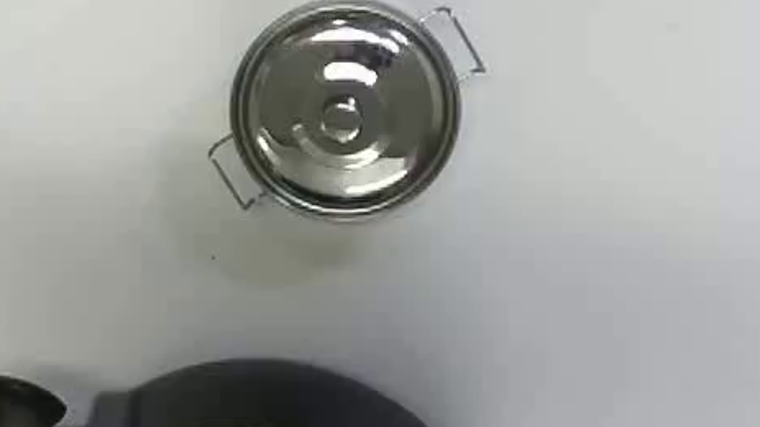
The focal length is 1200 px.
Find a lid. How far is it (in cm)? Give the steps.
Pixel: (345, 91)
Opposite edges: (232, 109), (458, 109)
Size in the image = 458 − 232 = 226 px
Actual size ≈ 10.3 cm
Distance from the camera = focal length × actual size / size in the image = 1200 × 10.3 / 226 = 54.7 cm
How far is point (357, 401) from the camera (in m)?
0.598
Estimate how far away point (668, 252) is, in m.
0.581
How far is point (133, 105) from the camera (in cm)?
58.7
